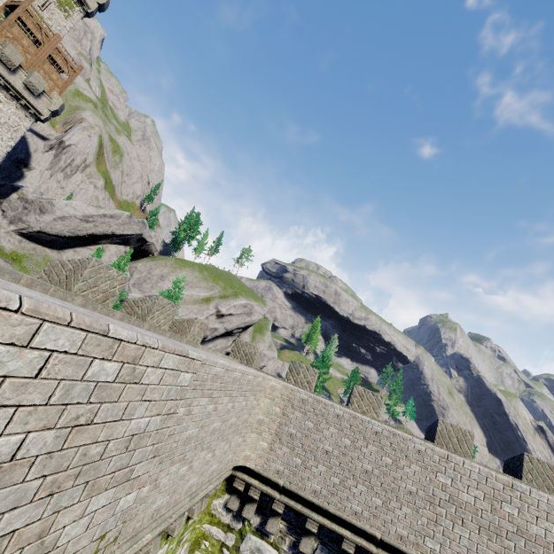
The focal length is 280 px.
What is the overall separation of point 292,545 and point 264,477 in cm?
191

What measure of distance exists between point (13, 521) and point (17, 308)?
1.69 metres

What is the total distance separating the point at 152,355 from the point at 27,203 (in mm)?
46737

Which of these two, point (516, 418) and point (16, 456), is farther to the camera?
point (516, 418)

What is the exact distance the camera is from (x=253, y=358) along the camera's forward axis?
45.4 ft

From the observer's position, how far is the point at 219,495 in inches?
331

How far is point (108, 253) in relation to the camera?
42.3m

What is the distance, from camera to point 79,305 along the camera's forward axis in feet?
21.4

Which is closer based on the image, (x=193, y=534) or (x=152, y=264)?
(x=193, y=534)

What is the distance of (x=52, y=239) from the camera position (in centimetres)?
3791

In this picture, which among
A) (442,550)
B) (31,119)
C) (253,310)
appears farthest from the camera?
(253,310)

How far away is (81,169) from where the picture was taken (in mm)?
56174

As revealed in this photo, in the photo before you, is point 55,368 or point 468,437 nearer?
point 55,368

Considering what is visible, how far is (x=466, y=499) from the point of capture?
23.9 feet

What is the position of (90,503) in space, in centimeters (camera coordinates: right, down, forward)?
(-185, 224, 278)

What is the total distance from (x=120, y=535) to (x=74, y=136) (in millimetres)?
71686

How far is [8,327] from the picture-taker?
165 centimetres

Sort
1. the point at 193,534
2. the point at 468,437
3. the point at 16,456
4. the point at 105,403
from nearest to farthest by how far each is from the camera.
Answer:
the point at 16,456 < the point at 105,403 < the point at 193,534 < the point at 468,437

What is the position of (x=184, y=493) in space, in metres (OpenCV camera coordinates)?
(-1.68, 3.92, 5.10)

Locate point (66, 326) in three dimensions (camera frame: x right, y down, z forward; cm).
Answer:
(-149, 35, 199)

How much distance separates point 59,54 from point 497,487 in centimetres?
4810

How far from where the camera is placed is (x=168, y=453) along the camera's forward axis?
159 inches

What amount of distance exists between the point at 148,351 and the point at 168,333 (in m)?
7.78
